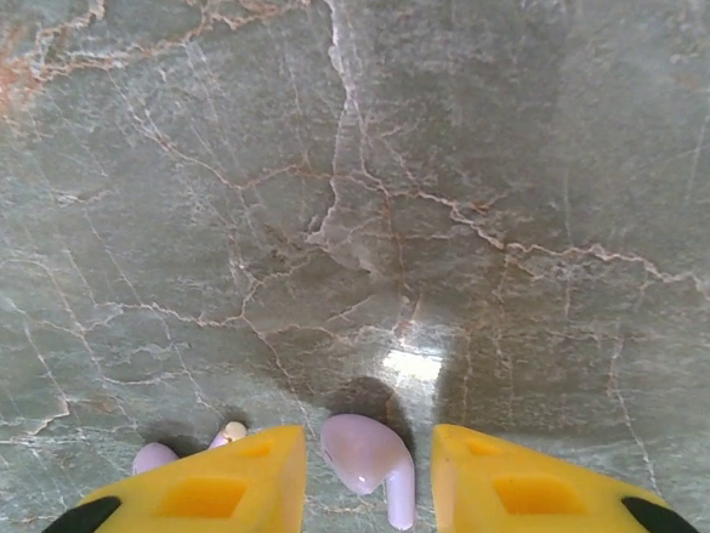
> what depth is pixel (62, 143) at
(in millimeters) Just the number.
89
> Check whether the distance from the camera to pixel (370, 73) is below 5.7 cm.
no
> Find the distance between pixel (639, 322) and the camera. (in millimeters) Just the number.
81
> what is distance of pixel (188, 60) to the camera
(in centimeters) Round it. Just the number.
8
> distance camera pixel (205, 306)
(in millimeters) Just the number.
97
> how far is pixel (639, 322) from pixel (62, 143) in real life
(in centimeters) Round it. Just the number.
11
